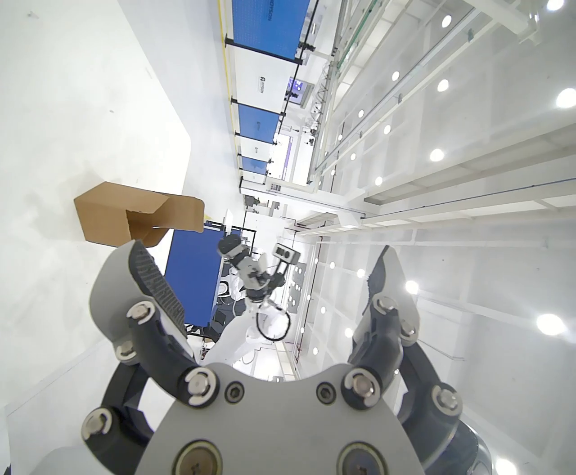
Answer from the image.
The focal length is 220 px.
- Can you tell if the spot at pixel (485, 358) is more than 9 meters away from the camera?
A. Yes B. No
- B. No
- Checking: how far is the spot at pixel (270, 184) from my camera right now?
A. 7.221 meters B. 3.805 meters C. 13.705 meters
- A. 7.221 meters
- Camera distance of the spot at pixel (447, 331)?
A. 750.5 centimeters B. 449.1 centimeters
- B. 449.1 centimeters
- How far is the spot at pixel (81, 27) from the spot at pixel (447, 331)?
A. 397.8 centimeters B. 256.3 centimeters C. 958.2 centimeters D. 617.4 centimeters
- D. 617.4 centimeters
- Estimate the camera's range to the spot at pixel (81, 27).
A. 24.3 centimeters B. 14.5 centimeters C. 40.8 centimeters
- A. 24.3 centimeters
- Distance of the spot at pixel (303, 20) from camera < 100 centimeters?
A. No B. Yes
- A. No
